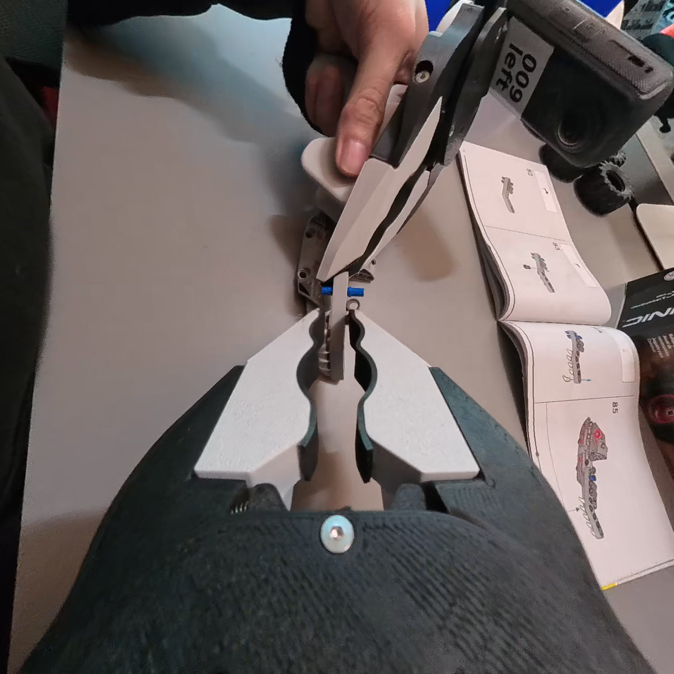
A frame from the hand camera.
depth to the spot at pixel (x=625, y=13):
1542 mm
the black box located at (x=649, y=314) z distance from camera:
262 mm
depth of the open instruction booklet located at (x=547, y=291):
243 mm
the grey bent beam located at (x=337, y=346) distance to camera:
156 mm
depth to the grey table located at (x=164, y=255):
171 mm
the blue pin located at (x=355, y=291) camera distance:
156 mm
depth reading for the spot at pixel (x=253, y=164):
210 mm
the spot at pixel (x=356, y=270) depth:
166 mm
